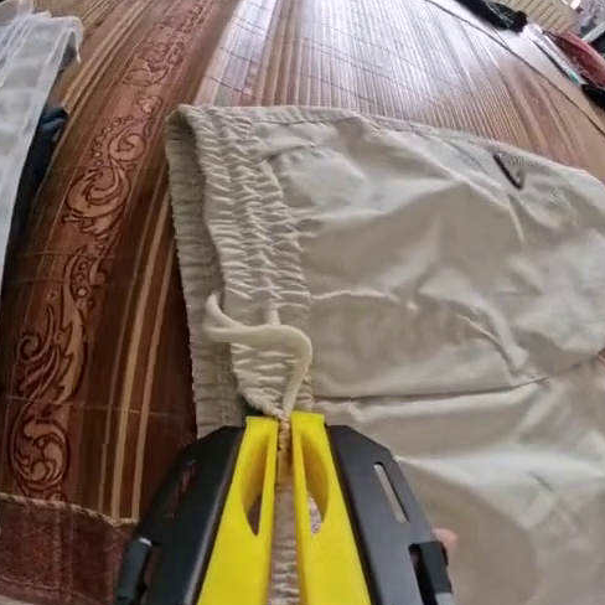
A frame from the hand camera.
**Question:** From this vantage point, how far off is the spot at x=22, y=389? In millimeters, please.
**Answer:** It's about 189 mm away.

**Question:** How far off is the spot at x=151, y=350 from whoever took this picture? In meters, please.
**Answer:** I'd say 0.222 m.

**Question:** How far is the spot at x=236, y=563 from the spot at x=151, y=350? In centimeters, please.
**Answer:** Somewhere around 18.7 cm.

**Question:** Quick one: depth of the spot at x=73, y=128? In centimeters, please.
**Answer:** 29.4 cm.

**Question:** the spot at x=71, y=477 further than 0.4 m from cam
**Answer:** No

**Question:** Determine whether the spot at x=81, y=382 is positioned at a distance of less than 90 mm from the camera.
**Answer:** No

